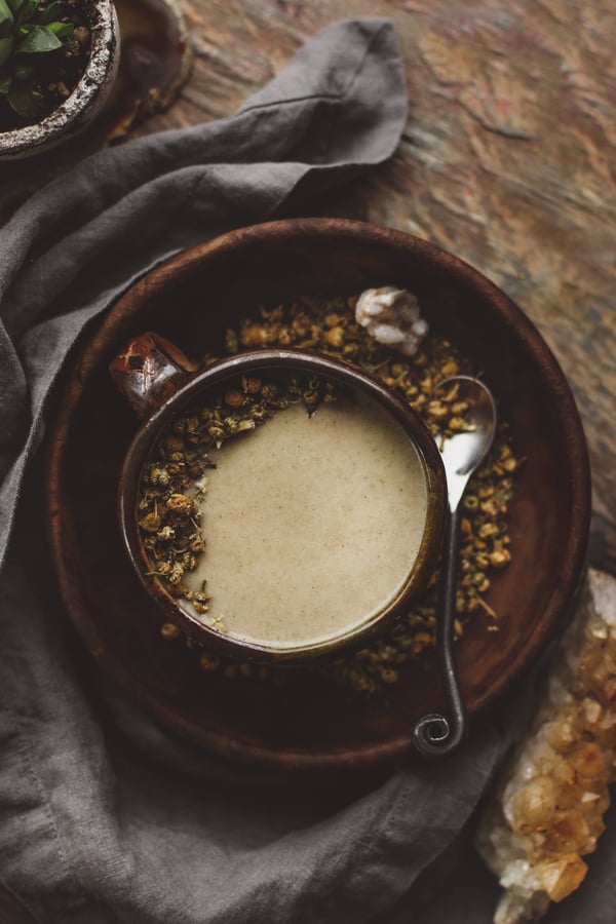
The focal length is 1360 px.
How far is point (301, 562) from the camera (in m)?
0.450
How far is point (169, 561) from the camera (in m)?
0.449
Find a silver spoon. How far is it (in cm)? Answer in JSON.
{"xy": [459, 474], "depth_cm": 47.6}
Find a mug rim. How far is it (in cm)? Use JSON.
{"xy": [309, 367], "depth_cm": 44.4}
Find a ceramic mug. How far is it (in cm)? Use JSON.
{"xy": [276, 502], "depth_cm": 45.0}
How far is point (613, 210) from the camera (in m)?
0.509
